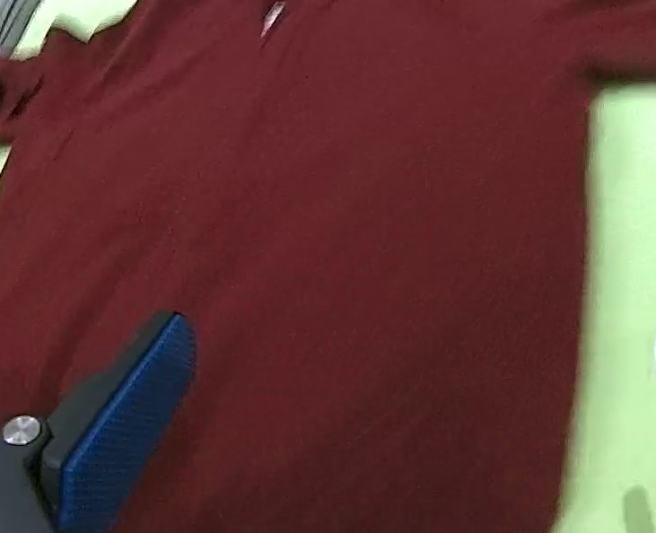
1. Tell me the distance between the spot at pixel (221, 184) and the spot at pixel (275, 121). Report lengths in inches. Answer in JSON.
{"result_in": 2.2}
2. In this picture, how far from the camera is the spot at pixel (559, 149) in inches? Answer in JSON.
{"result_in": 9.8}
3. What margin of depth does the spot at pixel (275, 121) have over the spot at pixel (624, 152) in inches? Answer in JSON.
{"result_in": 3.4}
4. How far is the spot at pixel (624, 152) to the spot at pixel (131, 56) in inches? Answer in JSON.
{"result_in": 16.0}
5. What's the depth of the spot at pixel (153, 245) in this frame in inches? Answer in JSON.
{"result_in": 12.3}
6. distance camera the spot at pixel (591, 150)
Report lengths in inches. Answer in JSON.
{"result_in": 10.0}
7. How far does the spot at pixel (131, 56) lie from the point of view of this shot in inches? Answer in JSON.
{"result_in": 17.7}
